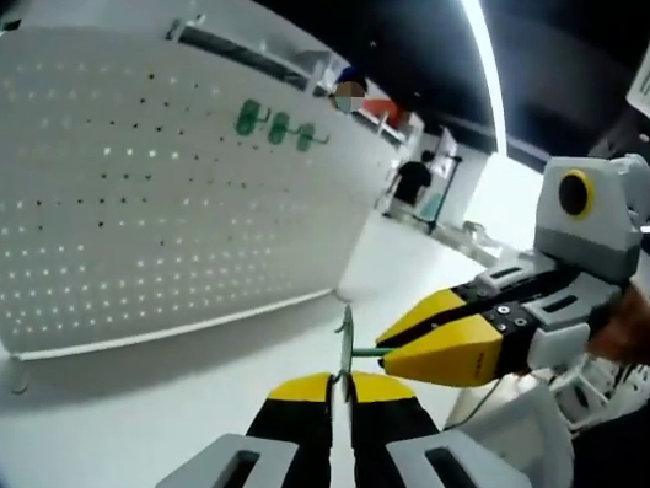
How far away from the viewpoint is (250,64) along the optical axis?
2.257 meters

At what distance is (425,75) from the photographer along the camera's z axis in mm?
3011

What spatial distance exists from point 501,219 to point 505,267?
17.430ft

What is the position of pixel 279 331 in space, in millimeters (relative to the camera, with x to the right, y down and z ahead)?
(-81, 153, 439)

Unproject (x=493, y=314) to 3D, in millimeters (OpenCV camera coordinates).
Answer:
(72, 30, 93)

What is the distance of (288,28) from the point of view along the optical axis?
7.600 ft

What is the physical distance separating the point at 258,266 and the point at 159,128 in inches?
10.36

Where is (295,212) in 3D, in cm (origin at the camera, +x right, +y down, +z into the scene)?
(-4.8, -5.1, 41.8)

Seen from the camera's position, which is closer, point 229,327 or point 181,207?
point 181,207

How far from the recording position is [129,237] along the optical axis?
0.763 ft

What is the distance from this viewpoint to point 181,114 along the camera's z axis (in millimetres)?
216

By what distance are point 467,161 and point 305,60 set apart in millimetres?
3914

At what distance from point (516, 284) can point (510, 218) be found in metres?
5.351

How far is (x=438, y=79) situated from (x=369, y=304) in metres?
3.770

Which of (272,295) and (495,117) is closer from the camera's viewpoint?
(272,295)

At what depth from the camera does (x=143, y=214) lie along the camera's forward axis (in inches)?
9.26

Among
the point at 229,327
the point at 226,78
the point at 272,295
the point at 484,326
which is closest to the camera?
the point at 484,326

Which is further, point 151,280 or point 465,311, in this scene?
point 151,280

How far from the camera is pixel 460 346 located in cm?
8.3

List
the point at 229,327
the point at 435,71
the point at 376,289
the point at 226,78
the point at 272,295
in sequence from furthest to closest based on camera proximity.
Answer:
the point at 435,71, the point at 376,289, the point at 272,295, the point at 229,327, the point at 226,78

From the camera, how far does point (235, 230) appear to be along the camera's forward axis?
34.5 centimetres

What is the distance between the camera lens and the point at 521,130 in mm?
3150

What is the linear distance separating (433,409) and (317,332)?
257 millimetres
